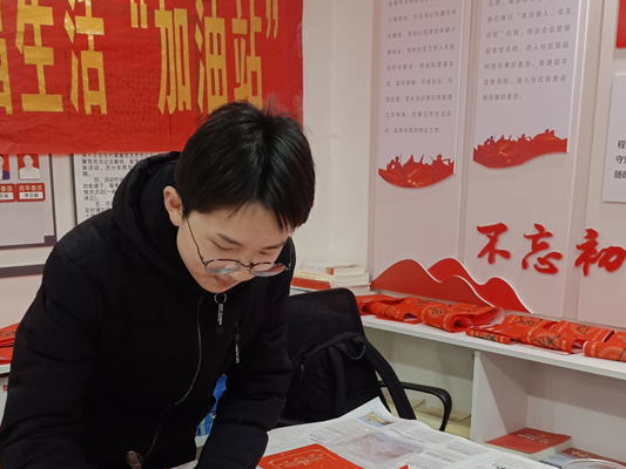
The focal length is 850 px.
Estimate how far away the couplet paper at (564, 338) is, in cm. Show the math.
Opposite edges: (527, 343), (613, 330)
Physical span: about 27.6 cm
Span in the image = sqrt((613 - 527)^2 + (343 - 330)^2) = 87 px
Distance from the camera = focal length * physical span / span in the image = 850 * 27.6 / 87 = 269.7 cm
